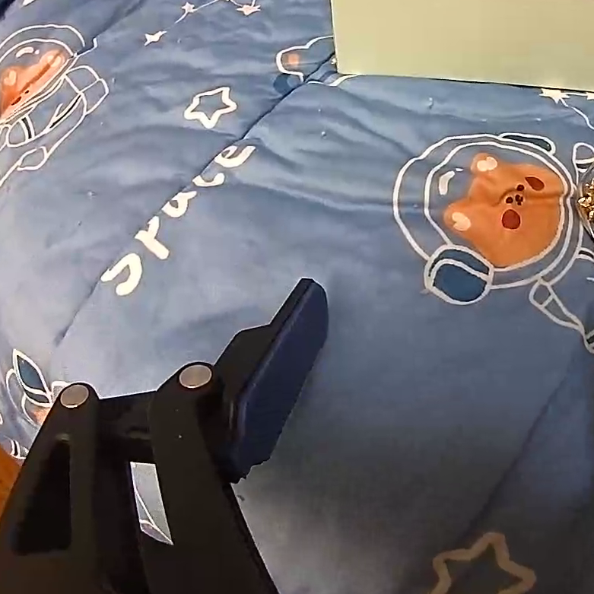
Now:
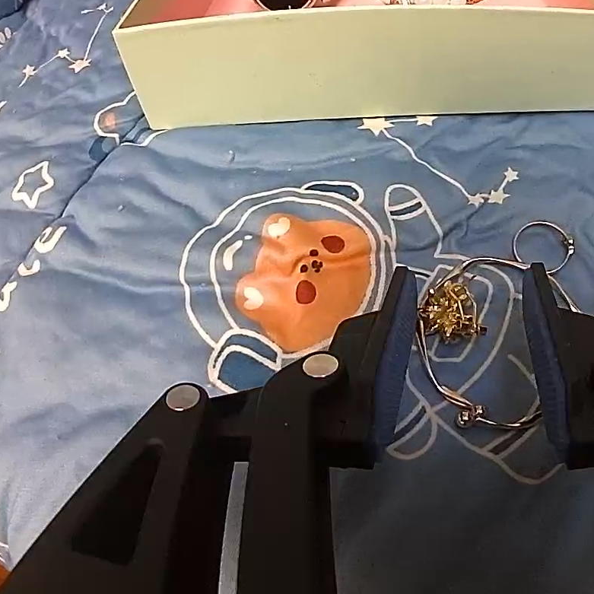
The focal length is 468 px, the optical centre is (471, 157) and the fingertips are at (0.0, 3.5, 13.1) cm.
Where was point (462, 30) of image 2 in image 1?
out of view
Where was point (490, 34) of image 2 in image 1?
out of view
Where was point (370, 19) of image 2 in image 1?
[554, 1]
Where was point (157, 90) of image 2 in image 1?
[359, 36]
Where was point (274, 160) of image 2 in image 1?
[469, 111]
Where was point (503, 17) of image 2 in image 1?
out of view
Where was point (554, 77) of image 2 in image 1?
out of view
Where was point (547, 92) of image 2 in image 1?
out of view
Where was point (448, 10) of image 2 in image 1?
out of view
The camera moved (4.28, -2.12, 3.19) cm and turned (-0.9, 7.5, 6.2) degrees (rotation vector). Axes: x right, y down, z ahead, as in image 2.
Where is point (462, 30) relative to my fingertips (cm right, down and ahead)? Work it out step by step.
Match in image 1: out of view, so can't triangulate
Depth by eye ≈ 15.7 cm
Right of the camera = (x - centre x) × depth / focal length = (462 - 471) × 15.7 / 468 = -0.3 cm
Down from the camera = (y - centre y) × depth / focal length = (30 - 157) × 15.7 / 468 = -4.3 cm
Offset = (right, down, depth) - fingertips = (-0.3, -4.3, 15.7) - (0.0, 3.5, 13.1) = (-0.3, -7.8, 2.6) cm
Would the fingertips close on that exact spot? no
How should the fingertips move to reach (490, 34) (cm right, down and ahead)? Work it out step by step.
Match in image 1: out of view, so can't triangulate
Depth by eye ≈ 16.0 cm
Right of the camera = (x - centre x) × depth / focal length = (490 - 471) × 16.0 / 468 = 0.6 cm
Down from the camera = (y - centre y) × depth / focal length = (34 - 157) × 16.0 / 468 = -4.2 cm
Offset = (right, down, depth) - fingertips = (0.6, -4.2, 16.0) - (0.0, 3.5, 13.1) = (0.6, -7.7, 2.9) cm
Would the fingertips close on that exact spot? no
